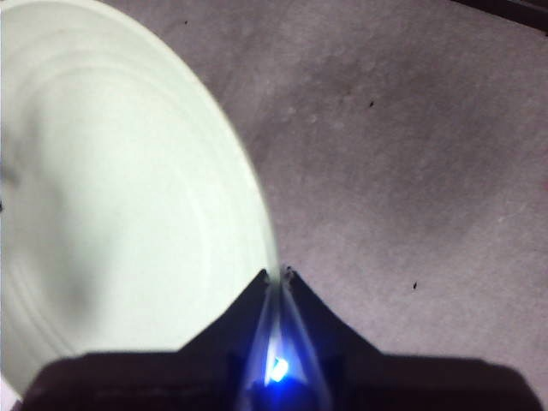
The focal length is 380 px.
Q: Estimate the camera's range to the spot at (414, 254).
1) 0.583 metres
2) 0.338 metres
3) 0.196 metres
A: 2
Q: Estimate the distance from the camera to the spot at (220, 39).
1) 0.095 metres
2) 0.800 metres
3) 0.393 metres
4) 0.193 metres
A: 3
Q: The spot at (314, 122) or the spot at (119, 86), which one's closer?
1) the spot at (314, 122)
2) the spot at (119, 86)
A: 2
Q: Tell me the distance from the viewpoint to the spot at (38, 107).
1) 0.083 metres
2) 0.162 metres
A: 2
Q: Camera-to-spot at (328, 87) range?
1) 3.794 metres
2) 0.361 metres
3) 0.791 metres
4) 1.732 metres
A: 2
